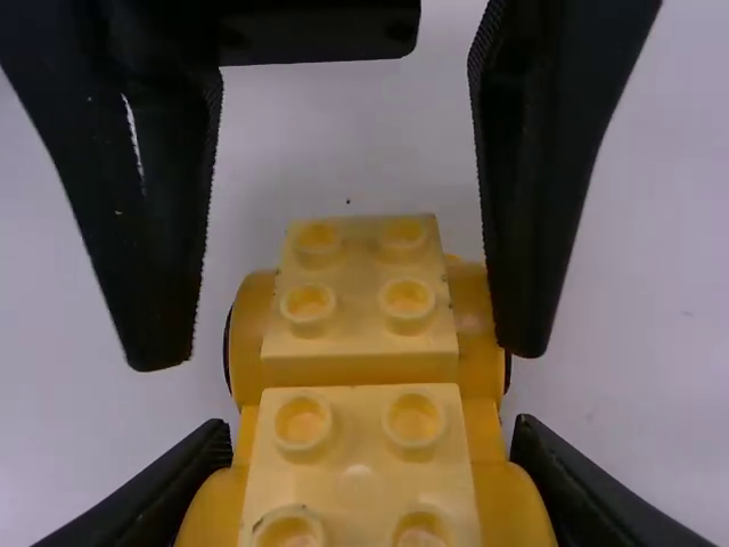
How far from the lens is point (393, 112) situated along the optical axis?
0.652ft

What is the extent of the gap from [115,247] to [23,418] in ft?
0.28

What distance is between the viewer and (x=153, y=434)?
4.39 inches

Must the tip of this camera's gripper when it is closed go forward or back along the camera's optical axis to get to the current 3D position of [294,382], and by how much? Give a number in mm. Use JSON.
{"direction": "back", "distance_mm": 21}

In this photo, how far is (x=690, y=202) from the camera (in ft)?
0.49

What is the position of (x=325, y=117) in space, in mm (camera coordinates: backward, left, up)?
(-200, 18, 72)

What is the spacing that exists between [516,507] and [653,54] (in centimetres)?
24.0

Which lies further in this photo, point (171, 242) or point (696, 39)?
point (696, 39)

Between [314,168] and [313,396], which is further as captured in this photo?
[314,168]

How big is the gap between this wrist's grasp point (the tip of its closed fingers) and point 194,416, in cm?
4.9

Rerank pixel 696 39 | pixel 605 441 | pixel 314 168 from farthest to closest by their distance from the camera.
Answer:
pixel 696 39
pixel 314 168
pixel 605 441

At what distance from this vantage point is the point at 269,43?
0.11 meters

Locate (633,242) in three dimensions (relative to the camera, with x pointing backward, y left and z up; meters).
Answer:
(-0.140, -0.085, 0.012)

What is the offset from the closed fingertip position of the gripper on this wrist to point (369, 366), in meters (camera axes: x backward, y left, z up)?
(0.023, 0.000, 0.021)

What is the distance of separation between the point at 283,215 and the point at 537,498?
0.12m

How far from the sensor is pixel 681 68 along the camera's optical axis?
205mm

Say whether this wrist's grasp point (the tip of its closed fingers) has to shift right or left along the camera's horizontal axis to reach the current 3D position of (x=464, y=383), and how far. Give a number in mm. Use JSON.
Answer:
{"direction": "right", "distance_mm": 18}

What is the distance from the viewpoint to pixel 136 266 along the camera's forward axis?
0.07 m

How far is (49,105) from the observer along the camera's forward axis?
60 millimetres

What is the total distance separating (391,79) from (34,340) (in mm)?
182

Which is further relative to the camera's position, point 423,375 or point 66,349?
point 66,349

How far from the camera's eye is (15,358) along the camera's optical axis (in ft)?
0.43

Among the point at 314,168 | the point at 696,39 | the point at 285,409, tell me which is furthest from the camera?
the point at 696,39

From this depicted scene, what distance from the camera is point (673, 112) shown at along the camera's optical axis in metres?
0.18

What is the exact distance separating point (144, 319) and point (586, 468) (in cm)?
7.3

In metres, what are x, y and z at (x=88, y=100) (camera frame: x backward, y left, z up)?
(-0.060, 0.038, 0.024)
